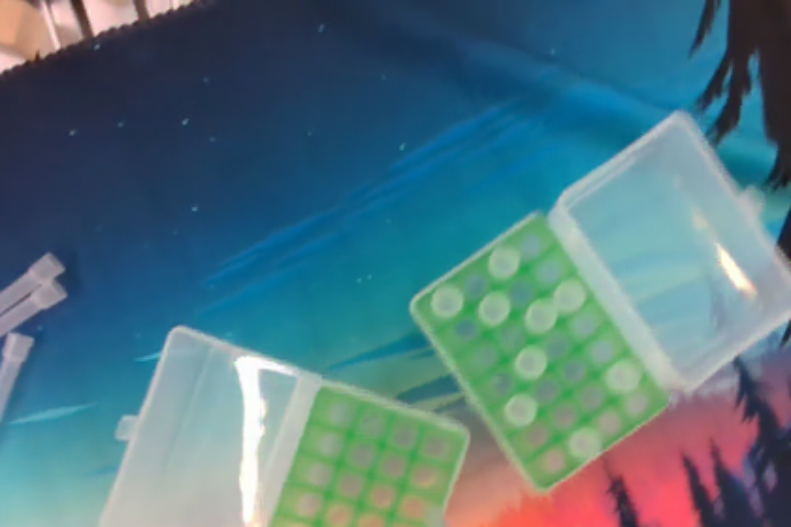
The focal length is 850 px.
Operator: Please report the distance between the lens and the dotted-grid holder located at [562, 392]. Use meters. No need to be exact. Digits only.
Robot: 0.45
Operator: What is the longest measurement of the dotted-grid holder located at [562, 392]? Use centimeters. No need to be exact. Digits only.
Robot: 12
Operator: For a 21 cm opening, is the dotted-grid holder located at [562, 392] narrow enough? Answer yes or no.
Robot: Yes.
